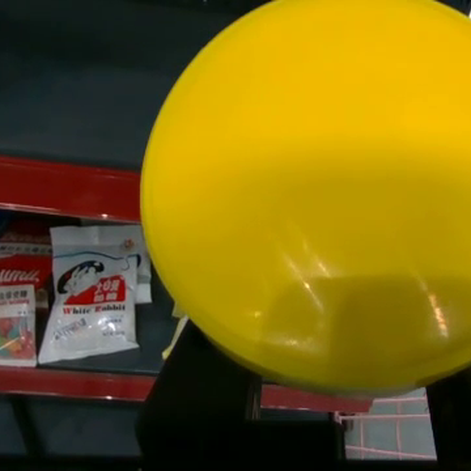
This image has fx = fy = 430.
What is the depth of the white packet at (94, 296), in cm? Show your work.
Physical span ≈ 17.3 cm
Edges: (87, 355), (100, 247)
Span in pixels = √((100 − 87)² + (355 − 247)²) = 109 px
Distance from the camera = focal length × physical span ÷ span in pixels = 430 × 17.3 ÷ 109 = 68.2 cm
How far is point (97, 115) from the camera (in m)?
0.357
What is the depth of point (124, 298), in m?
0.674
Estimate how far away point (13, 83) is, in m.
0.371
